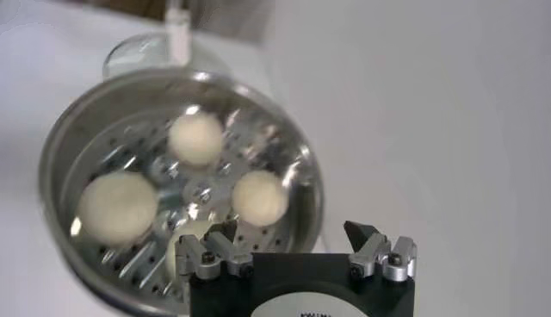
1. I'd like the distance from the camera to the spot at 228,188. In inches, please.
Depth: 15.2 in.
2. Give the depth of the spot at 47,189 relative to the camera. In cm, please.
Estimated at 23.7 cm.
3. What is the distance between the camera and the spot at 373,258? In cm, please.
Close to 15.2 cm.
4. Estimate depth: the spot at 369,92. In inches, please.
That's 18.7 in.
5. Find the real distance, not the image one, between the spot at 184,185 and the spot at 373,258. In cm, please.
Just about 27.3 cm.
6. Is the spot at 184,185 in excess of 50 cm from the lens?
Nope
